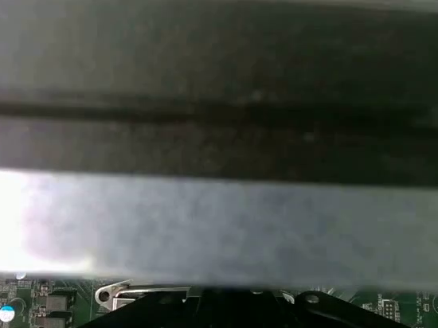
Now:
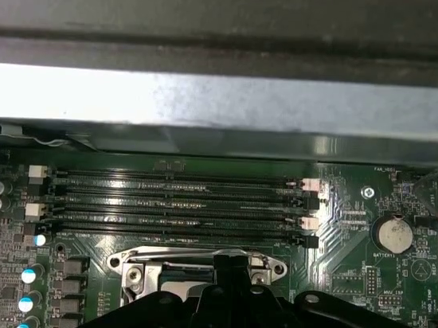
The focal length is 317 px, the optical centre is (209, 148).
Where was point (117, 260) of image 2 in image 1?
[106, 294]
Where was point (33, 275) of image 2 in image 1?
[12, 312]
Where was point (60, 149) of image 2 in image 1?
hidden
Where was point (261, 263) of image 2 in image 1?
hidden
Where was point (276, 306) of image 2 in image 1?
on the gripper
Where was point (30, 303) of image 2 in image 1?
out of view
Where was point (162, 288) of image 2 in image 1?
hidden
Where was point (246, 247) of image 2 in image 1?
hidden
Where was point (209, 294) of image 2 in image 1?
on the gripper
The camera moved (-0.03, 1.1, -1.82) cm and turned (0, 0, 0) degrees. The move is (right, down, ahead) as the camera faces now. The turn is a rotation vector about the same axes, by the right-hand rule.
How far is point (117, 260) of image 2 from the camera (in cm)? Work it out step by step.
In image 1: (106, 294)
Lens distortion: small
Without the rotation = (106, 294) rotated by (0, 0, 0) degrees = (106, 294)
Parallax in y = 294 − 260 = 34 px
Pixels from centre = 294 − 148 = 146 px
Depth = (focal length × move down − pixels from centre × move ahead) / parallax = (317 × 1.1 − 146 × (-1.82)) / 34 = (348.7 − (-265.72)) / 34 = 614.42 / 34 = 18.1 cm
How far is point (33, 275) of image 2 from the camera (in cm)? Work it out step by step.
In image 1: (12, 312)
Lens distortion: small
Without the rotation = (12, 312) rotated by (0, 0, 0) degrees = (12, 312)
Parallax in y = 312 − 275 = 37 px
Pixels from centre = 312 − 148 = 164 px
Depth = (focal length × move down − pixels from centre × move ahead) / parallax = (317 × 1.1 − 164 × (-1.82)) / 37 = (348.7 − (-298.48)) / 37 = 647.18 / 37 = 17.5 cm
